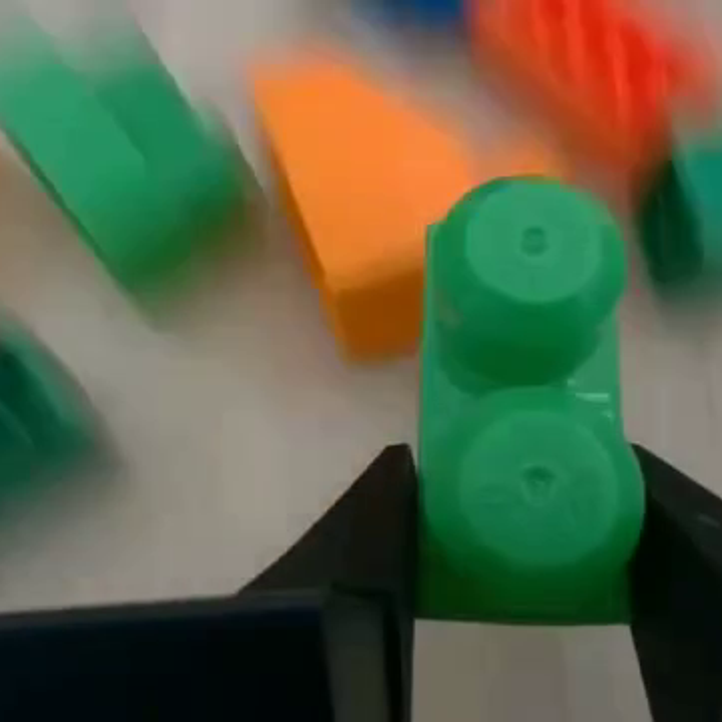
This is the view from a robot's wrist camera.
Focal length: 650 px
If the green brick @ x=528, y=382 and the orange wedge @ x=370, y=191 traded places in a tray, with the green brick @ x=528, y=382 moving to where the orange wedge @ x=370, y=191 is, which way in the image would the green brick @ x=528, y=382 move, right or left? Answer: left
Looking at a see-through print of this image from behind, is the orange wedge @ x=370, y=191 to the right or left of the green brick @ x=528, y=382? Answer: right
